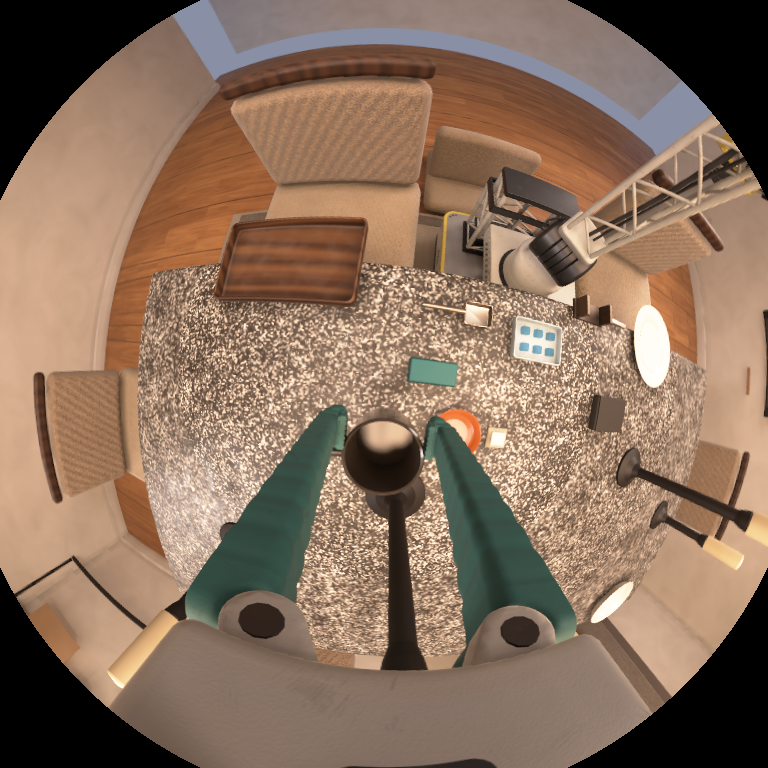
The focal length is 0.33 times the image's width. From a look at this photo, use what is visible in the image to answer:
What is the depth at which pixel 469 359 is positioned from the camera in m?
0.508

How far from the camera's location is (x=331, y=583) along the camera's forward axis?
54.5cm

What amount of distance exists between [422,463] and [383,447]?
0.097 metres

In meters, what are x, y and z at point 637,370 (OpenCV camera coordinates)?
(0.758, -0.040, 0.499)

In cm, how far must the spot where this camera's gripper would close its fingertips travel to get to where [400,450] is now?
7.3

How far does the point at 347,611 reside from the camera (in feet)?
1.809

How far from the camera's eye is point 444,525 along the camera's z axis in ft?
1.735

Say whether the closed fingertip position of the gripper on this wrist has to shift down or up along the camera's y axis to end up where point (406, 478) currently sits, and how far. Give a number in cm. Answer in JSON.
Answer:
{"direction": "down", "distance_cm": 5.6}

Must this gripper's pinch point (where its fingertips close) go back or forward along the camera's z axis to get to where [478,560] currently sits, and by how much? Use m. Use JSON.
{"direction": "back", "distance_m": 0.228}

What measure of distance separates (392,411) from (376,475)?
0.284 feet

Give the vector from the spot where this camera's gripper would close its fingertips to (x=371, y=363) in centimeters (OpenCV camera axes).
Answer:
(-2.7, -9.7, 21.4)

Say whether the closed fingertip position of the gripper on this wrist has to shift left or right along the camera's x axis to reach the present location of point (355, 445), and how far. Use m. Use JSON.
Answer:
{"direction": "left", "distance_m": 0.042}

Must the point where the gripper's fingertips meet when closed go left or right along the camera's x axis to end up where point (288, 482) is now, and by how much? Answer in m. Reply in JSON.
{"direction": "left", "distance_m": 0.045}

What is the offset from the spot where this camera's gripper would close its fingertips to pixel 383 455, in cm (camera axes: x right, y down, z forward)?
(-0.3, 4.6, 6.0)

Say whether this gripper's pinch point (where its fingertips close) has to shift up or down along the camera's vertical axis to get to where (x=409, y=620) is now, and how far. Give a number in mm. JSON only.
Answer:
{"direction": "down", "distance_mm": 188}

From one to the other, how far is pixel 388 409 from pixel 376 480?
0.093 m

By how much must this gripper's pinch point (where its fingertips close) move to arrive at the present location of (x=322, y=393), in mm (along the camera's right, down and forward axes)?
(-129, -36, 219)

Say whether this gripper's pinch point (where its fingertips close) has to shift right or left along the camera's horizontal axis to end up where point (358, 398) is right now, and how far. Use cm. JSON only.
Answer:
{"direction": "left", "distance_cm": 5.4}

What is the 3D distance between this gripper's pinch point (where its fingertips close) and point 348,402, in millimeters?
232

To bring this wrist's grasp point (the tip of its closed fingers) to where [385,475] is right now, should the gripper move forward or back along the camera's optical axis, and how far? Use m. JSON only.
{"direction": "forward", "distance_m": 0.023}
